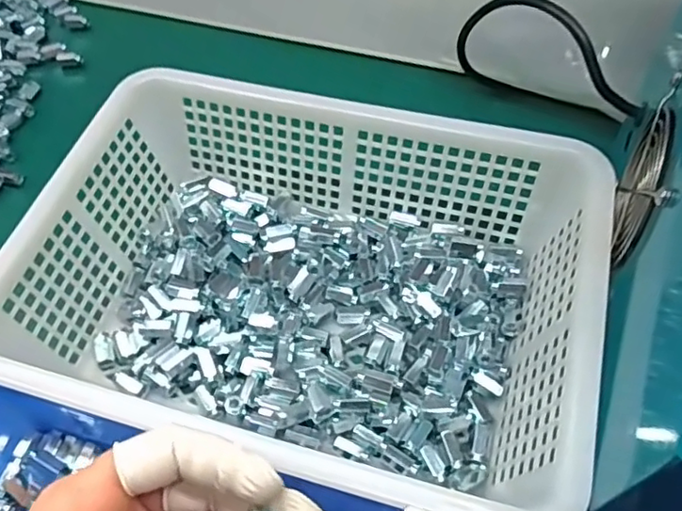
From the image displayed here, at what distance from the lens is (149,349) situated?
374 mm

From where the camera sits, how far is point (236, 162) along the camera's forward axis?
434 millimetres

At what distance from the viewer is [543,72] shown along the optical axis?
46.4 centimetres

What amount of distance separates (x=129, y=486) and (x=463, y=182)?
28.0 cm

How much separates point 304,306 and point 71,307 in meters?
0.15

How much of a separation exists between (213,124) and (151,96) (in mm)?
44

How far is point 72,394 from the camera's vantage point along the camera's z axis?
33.0 centimetres

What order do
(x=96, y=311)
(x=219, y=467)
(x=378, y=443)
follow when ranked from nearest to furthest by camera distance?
(x=219, y=467)
(x=378, y=443)
(x=96, y=311)

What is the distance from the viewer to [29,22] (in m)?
0.57

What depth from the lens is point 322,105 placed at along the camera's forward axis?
39.1cm

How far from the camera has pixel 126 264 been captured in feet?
1.33

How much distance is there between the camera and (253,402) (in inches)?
13.91

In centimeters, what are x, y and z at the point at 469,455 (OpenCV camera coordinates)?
(7.2, 11.3, 33.4)

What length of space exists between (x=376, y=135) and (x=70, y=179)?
7.55 inches

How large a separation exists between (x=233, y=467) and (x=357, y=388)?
0.17m

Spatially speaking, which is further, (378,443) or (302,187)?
(302,187)

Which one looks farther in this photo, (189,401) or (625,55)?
(625,55)

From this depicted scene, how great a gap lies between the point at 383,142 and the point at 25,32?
0.39m

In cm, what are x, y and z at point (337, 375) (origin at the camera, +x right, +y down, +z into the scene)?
(-0.3, 7.3, 36.0)

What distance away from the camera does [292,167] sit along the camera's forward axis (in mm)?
423

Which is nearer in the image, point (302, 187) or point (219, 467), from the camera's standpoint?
point (219, 467)

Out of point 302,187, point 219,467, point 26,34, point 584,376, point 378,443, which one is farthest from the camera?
point 26,34

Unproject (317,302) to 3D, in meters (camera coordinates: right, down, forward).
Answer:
(-0.016, 0.031, 0.391)
